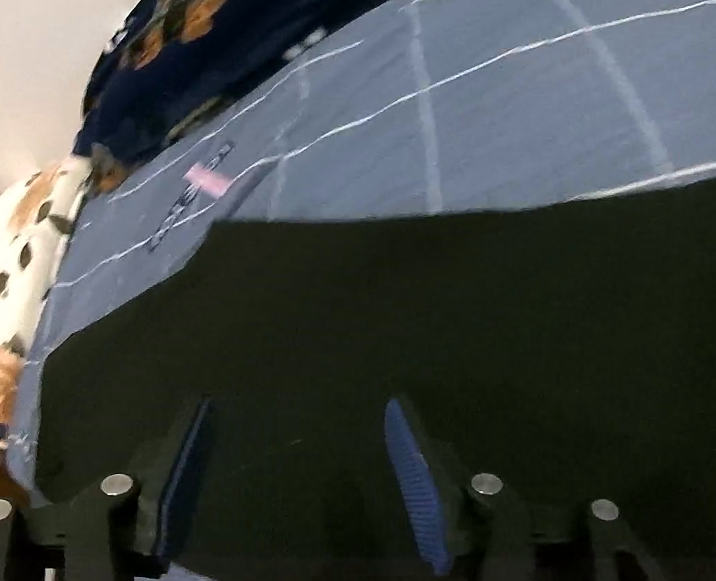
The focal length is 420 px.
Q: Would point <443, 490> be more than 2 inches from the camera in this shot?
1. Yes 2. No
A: 1
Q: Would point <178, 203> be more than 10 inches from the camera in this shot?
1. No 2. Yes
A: 2
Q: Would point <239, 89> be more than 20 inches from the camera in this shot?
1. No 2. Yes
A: 1
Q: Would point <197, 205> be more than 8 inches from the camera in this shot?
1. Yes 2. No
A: 1
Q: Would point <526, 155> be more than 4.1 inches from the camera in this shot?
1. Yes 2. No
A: 1
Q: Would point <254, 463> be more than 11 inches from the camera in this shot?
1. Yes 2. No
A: 2
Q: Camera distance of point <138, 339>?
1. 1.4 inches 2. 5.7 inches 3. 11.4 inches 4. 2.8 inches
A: 3
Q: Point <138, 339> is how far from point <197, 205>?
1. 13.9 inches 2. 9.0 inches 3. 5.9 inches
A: 3
